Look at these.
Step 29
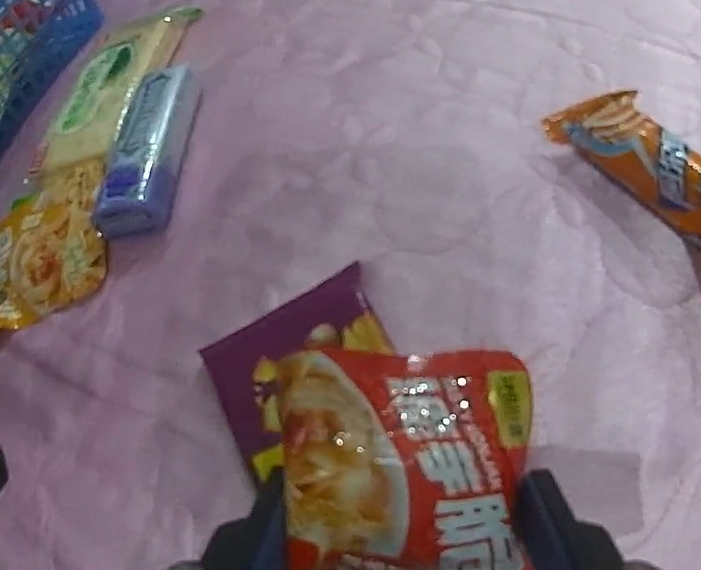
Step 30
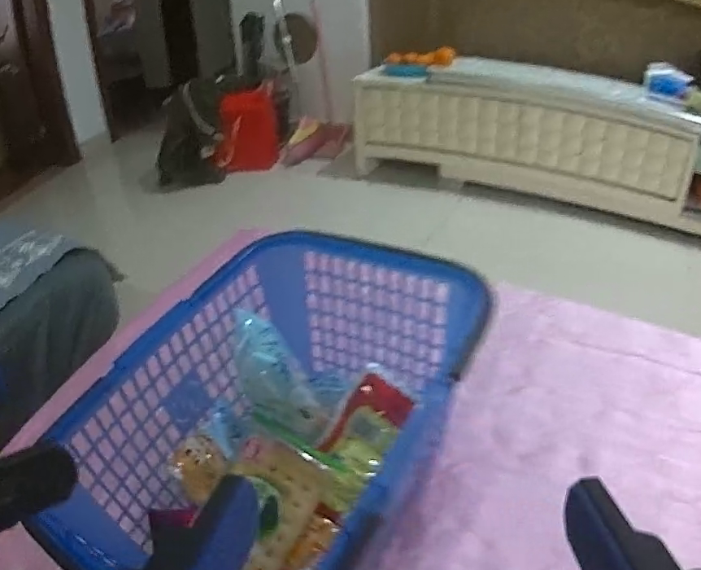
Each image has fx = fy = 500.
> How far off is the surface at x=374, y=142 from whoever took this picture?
170.5 cm
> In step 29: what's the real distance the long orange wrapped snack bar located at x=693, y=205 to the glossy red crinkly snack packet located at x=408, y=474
10.6 cm
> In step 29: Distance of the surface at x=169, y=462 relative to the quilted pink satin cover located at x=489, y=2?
22.8 cm
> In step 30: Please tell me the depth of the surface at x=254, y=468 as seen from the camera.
27.7 cm
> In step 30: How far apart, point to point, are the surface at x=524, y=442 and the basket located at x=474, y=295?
13.1 cm
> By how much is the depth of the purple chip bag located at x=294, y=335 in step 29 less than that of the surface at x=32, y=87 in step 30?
221.9 cm
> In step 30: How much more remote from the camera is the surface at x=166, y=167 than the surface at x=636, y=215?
46.7 cm
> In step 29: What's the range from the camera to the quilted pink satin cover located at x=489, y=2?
20.1 cm
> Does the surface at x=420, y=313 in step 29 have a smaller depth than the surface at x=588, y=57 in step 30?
yep
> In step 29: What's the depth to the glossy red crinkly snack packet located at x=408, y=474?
9.3 cm
